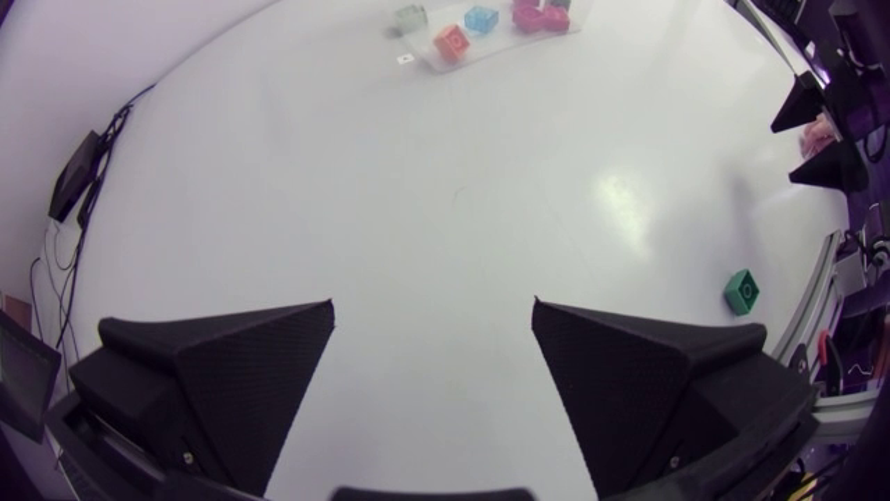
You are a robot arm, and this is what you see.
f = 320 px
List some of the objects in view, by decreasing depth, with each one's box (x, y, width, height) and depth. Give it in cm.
clear plastic tray: [387, 0, 205, 72], 34.0 cm
green toy block: [395, 4, 33, 29], 32.9 cm
blue translucent block: [464, 6, 35, 27], 29.6 cm

